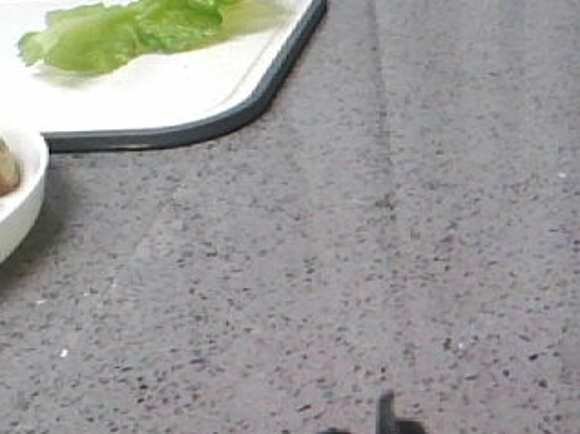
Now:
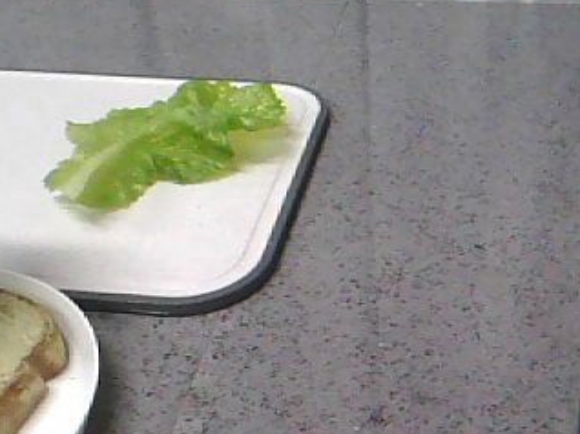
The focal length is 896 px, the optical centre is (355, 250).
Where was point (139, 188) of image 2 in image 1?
[122, 58]
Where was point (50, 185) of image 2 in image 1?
[23, 54]
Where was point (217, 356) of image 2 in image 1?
[202, 174]
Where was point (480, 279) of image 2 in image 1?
[496, 96]
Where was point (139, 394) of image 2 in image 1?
[112, 208]
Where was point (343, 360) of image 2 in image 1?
[343, 165]
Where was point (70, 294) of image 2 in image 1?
[41, 137]
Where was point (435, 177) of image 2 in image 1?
[442, 33]
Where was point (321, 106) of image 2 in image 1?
out of view
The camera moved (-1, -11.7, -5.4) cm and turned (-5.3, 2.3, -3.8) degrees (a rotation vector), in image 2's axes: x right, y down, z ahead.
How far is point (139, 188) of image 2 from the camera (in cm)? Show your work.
In image 1: (122, 58)
Lens distortion: small
Without the rotation = (122, 58) rotated by (5.3, -2.3, 3.8) degrees = (93, -50)
Disparity in y = -50 - 188 = -238 px
Pixels from centre = -50 - 250 = -300 px
Depth = (focal length * move down - pixels from centre * move ahead) / disparity = (896 * (-11.7) - (-300) * (-5.4)) / (-238) = (-10483.2 - 1620) / (-238) = -12103.2 / (-238) = 50.9 cm
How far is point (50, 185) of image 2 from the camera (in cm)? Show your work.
In image 1: (23, 54)
Lens distortion: small
Without the rotation = (23, 54) rotated by (5.3, -2.3, 3.8) degrees = (-11, -63)
Disparity in y = -63 - 185 = -248 px
Pixels from centre = -63 - 250 = -313 px
Depth = (focal length * move down - pixels from centre * move ahead) / disparity = (896 * (-11.7) - (-313) * (-5.4)) / (-248) = (-10483.2 - 1690.2) / (-248) = -12173.4 / (-248) = 49.1 cm
